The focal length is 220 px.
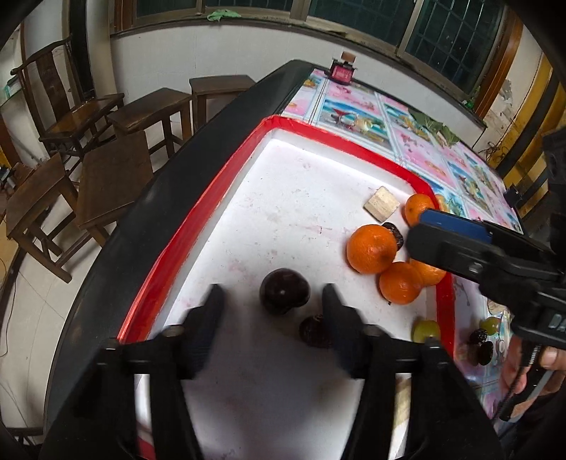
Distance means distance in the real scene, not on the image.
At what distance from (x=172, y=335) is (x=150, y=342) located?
0.034ft

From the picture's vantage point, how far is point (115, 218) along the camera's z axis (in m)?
0.481

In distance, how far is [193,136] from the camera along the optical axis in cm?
21.4

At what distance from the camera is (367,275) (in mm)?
143

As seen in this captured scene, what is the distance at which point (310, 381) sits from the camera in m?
0.108

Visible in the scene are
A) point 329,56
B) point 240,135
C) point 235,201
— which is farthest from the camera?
point 329,56

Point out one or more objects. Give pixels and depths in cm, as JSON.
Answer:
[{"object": "dark round fruit", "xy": [284, 290], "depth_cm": 11.5}]

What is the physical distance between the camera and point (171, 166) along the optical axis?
18.3 centimetres

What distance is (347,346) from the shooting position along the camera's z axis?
7.1 centimetres

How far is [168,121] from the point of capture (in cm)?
103.0

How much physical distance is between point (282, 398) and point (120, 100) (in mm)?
1390

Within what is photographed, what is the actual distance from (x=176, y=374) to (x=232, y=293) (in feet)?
0.261

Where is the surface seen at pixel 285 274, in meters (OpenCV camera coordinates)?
(0.007, 0.024, 0.121)

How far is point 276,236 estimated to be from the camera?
160mm

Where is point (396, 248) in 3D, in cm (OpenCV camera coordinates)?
(8.8, 1.1, 13.8)

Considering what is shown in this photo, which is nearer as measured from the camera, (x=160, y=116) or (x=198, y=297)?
(x=198, y=297)

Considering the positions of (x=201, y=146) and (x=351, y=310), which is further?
(x=201, y=146)

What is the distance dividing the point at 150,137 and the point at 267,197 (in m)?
1.428
